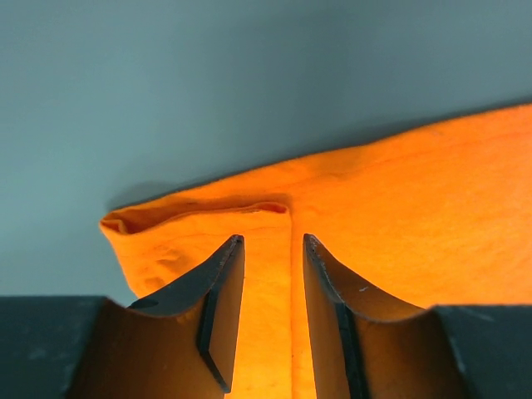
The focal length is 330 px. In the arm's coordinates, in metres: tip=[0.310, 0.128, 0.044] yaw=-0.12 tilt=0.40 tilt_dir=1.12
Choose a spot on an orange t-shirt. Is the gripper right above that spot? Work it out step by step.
Orange t-shirt: at (424, 208)
Going straight down, the gripper lands at: (268, 221)
Gap right in the picture ≈ 0.088 m
Gap up in the picture ≈ -0.002 m
Picture right, in the arm's axes = (cos(yaw), sin(yaw)) = (cos(-0.12), sin(-0.12)) = (0.993, -0.120)
Picture up, in the arm's axes = (-sin(yaw), cos(yaw)) = (0.120, 0.993)
Move = gap right × picture right + gap up × picture up = 0.088 × (0.993, -0.120) + (-0.002) × (0.120, 0.993) = (0.087, -0.013) m
Goal = tip + move = (0.310, 0.128) + (0.087, -0.013) = (0.397, 0.115) m
Length of the move = √(0.087² + (-0.013)²) = 0.088 m
Lined up (within 0.02 m)? 0.088 ≥ 0.02, so no
